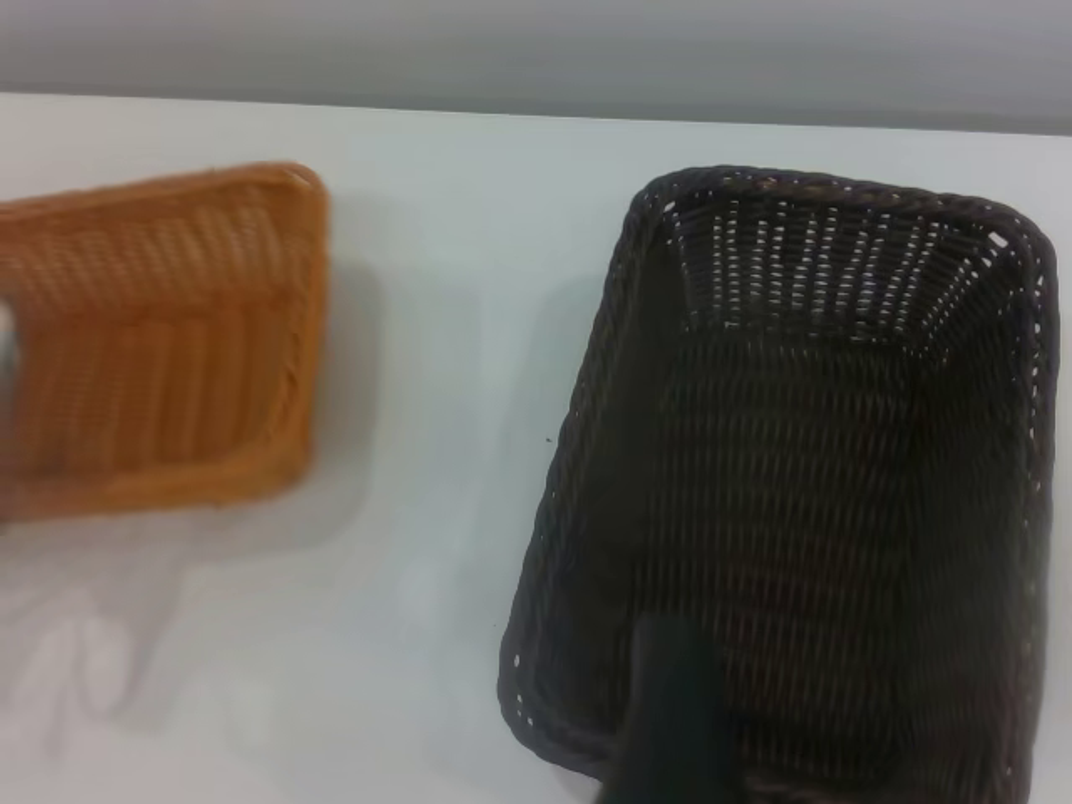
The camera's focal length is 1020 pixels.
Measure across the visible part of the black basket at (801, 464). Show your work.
Real size ~ 20.0 cm
Edges: (555, 458), (1049, 520)
Apparent size = sqrt((1049 - 555)**2 + (520 - 458)**2) = 498 px
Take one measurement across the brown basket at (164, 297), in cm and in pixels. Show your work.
Real size ~ 18.0 cm
Edges: (161, 179), (171, 506)
Apparent size = sqrt((171 - 161)**2 + (506 - 179)**2) = 327 px
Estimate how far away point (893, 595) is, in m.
0.48
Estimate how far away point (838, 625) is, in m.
0.48
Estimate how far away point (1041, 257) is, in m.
0.47
